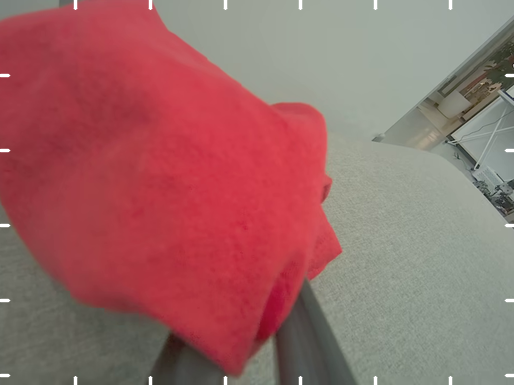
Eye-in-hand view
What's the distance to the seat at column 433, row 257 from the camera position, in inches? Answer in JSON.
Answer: {"value_in": 11.4}
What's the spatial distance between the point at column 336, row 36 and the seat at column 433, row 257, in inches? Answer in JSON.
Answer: {"value_in": 19.3}
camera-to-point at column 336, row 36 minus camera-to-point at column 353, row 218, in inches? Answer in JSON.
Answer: {"value_in": 12.3}
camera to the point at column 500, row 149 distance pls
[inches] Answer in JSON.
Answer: {"value_in": 104.8}
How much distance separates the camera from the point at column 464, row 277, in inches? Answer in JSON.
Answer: {"value_in": 11.8}
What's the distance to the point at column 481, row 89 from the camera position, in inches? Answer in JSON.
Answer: {"value_in": 131.5}
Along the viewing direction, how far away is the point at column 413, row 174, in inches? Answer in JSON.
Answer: {"value_in": 17.8}
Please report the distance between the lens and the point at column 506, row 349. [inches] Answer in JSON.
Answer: {"value_in": 10.1}
